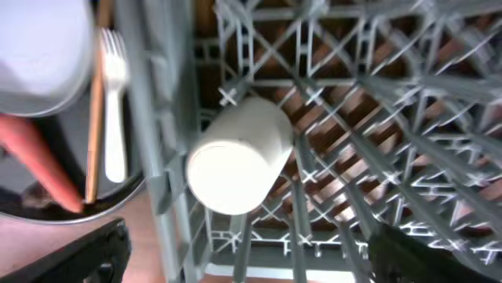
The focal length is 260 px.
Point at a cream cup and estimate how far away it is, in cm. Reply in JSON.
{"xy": [236, 158], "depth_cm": 15.8}
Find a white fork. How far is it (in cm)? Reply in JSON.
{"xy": [114, 111], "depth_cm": 25.8}
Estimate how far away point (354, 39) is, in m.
0.212
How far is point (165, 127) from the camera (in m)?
0.183
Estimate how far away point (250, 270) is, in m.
0.291
